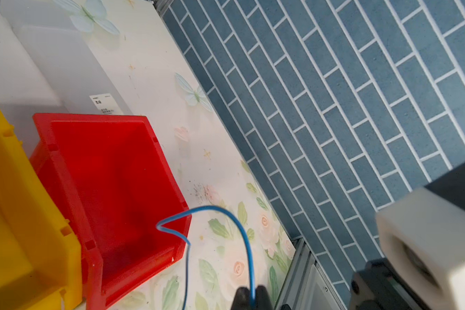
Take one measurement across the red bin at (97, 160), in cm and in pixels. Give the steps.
Real size ≈ 17.8 cm
Edges: (85, 115), (142, 282)
Size in pixels = √((142 − 85)² + (282 − 115)²) = 176 px
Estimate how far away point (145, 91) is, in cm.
43.8
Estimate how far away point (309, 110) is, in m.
0.551
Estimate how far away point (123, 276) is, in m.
0.239
